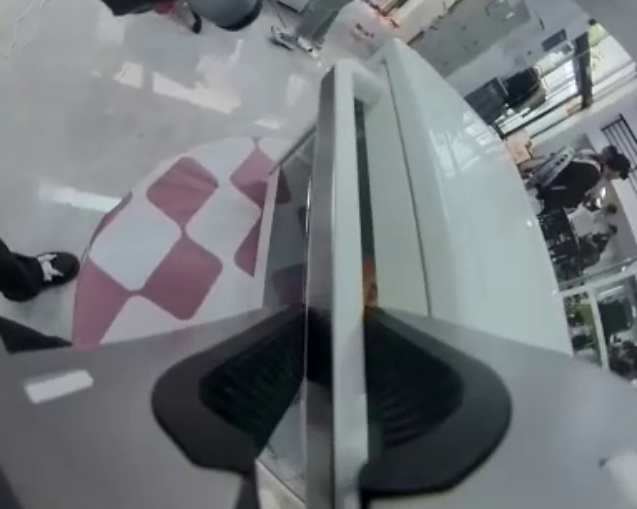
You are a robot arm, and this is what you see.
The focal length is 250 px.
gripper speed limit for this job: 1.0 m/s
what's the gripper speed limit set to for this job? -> the gripper speed limit is 1.0 m/s.
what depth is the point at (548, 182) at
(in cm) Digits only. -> 153.9
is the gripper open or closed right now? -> mostly closed, around an edge
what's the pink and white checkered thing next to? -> the white piece of furniture
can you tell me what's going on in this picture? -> a gripper with two dark-padded fingers is around the edge of a white piece of furniture in a busy room, with a pink and white checked round thing beside it and people nearby.
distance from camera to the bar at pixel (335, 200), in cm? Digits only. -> 10.9
